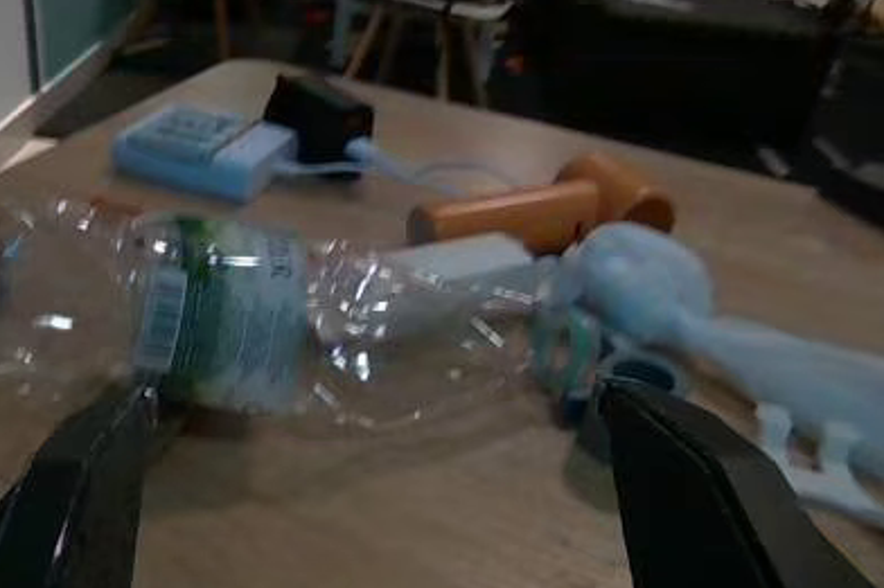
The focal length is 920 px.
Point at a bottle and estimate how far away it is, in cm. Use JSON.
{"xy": [240, 316], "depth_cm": 27.4}
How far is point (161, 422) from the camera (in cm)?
29.6
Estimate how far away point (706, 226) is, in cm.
48.0
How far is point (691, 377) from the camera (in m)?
0.35
